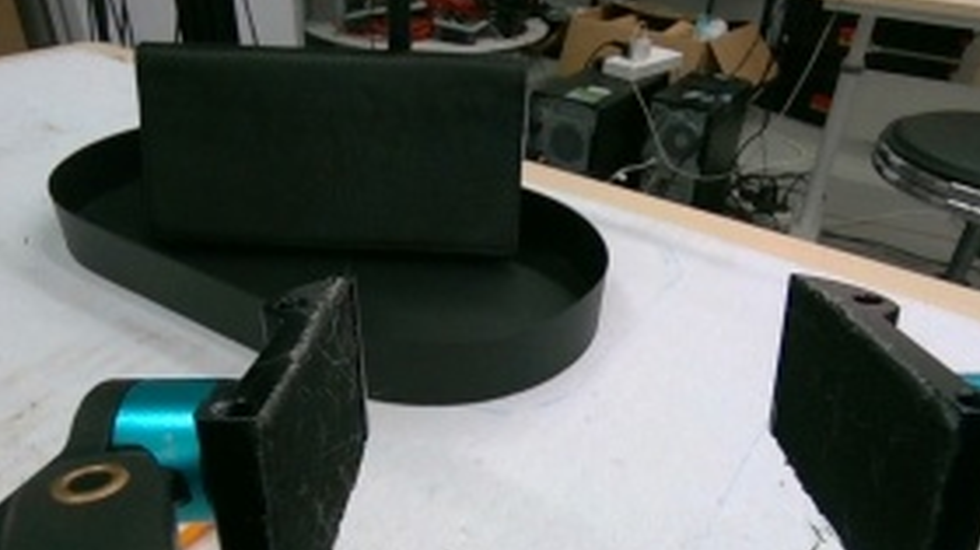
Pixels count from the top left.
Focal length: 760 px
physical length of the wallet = 18 cm
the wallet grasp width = 9 cm
